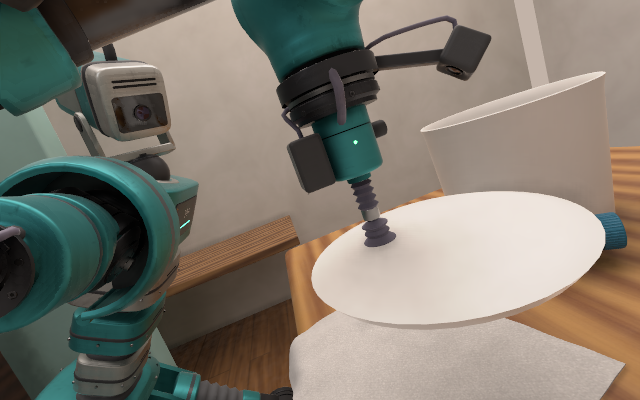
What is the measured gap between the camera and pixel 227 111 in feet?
6.480

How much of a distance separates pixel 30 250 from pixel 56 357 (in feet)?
4.730

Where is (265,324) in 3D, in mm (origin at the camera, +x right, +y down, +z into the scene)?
(-363, 829, 1993)

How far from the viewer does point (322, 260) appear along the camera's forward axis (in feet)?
0.761

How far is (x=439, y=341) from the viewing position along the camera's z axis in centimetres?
31.1

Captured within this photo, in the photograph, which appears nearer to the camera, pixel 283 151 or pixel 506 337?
pixel 506 337

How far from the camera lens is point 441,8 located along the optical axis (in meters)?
2.122

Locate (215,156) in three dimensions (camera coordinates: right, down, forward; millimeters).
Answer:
(-698, -291, 2000)

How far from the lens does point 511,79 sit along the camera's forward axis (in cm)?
228.5

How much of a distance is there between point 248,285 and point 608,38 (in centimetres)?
308.4

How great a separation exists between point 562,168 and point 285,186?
5.981 ft

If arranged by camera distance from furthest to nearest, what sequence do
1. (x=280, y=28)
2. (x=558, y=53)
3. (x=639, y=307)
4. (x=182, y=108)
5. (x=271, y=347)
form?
(x=558, y=53) > (x=182, y=108) > (x=271, y=347) > (x=639, y=307) > (x=280, y=28)

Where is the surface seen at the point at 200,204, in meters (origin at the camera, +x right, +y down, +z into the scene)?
(-0.808, 0.030, 2.025)

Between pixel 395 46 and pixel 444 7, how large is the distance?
456 millimetres

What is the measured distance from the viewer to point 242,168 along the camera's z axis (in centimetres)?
203.9

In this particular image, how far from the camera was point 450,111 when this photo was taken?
223.7 centimetres

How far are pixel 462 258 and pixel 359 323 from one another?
0.255 meters

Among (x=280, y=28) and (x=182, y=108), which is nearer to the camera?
(x=280, y=28)

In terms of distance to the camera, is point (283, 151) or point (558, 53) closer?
point (283, 151)

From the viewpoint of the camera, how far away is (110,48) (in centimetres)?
42.8

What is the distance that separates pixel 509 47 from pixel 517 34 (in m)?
0.112

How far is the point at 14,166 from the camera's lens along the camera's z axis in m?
1.100

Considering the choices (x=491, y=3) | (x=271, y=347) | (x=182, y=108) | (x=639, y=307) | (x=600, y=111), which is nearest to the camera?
(x=639, y=307)
